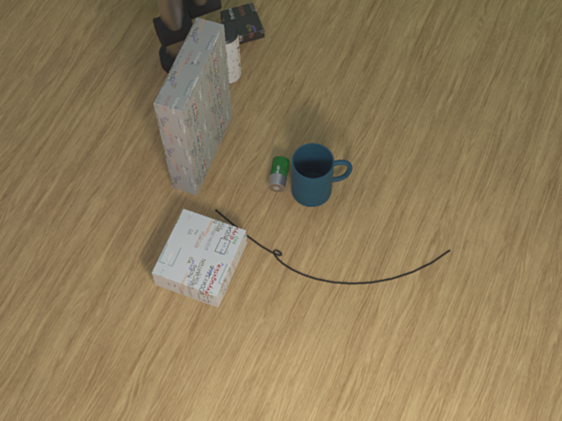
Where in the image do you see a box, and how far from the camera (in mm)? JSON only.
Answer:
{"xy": [195, 105], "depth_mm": 1471}

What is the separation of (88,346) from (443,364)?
24.04 inches

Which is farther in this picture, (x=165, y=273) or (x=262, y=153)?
(x=262, y=153)

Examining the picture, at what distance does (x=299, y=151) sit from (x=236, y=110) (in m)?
0.216

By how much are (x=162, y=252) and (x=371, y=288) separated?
1.228 ft

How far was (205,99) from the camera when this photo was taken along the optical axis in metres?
1.516

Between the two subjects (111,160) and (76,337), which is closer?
(76,337)

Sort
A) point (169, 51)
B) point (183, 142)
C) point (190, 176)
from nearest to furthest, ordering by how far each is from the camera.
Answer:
point (183, 142) → point (190, 176) → point (169, 51)

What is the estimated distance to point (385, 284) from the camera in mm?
1571

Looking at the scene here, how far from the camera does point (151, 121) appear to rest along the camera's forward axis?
1.735m

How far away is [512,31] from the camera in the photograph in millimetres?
1837

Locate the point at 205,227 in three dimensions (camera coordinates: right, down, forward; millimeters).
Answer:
(-134, 30, 1563)

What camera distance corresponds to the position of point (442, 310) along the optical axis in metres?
1.548

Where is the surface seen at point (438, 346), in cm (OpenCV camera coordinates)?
(27.2, 23.4, 151.7)

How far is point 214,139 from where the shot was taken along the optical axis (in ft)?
5.444

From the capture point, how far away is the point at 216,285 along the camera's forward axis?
1511mm

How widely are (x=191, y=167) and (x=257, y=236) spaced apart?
0.585ft

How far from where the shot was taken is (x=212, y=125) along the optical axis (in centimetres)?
161.7
